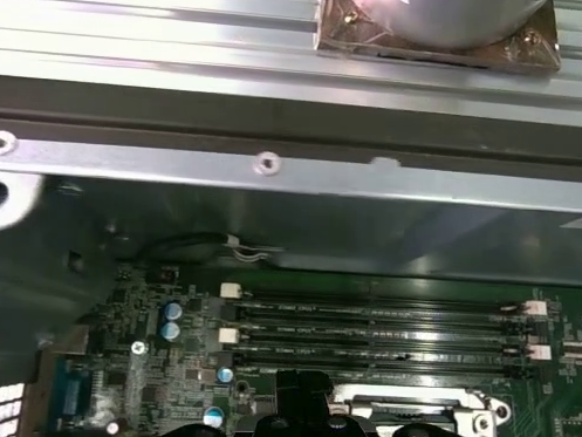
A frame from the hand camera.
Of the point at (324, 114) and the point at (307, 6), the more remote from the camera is the point at (307, 6).
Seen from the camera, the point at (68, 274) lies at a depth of 0.139 metres.
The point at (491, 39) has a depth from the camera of 0.296 metres.
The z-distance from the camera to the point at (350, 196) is 0.090 metres.
